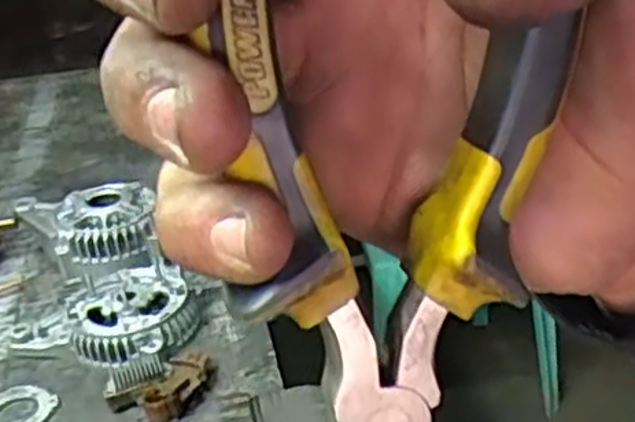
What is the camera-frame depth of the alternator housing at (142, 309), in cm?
79.9
